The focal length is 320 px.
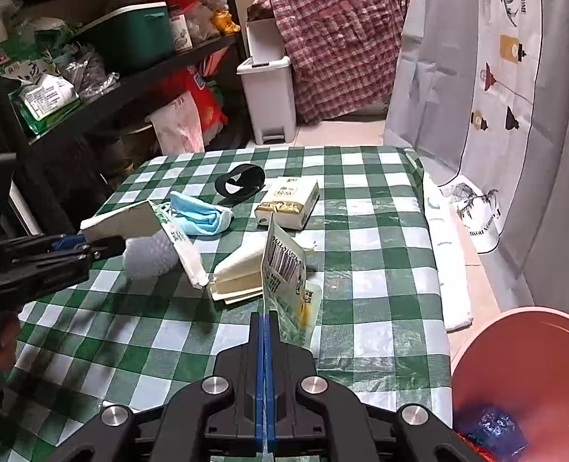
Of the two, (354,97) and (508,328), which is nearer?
(508,328)

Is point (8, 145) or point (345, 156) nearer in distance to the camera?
point (8, 145)

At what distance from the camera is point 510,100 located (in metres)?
0.550

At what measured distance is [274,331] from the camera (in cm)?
10.6

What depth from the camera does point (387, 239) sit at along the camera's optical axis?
0.319 m

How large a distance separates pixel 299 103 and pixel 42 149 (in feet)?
3.729

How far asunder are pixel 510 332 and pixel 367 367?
0.612 ft

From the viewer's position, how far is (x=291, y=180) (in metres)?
0.384

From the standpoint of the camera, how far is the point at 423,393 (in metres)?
0.192

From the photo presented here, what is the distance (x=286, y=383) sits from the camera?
0.083m

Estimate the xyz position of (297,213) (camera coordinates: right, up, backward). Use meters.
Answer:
(0.013, 0.018, -0.338)

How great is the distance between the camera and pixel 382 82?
122.4cm

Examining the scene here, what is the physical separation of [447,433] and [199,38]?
120.1 cm

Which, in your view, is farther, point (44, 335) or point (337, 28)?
point (337, 28)

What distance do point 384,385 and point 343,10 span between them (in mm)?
1305

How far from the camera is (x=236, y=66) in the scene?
1253mm

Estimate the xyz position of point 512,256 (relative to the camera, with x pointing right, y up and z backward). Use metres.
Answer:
(0.514, -0.050, -0.592)
